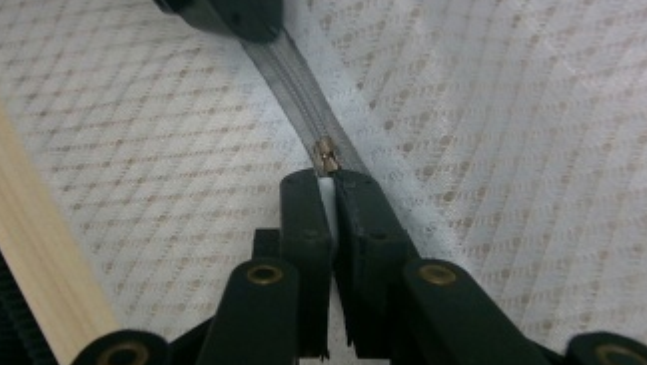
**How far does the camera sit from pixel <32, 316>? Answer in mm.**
125

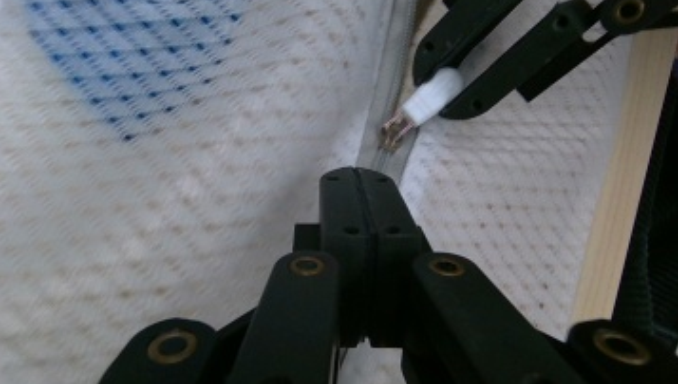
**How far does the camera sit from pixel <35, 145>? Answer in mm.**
103

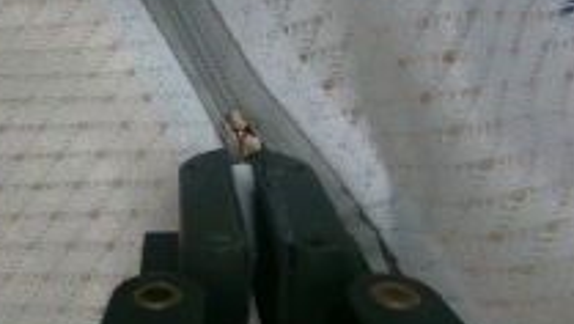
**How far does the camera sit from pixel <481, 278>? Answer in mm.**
119

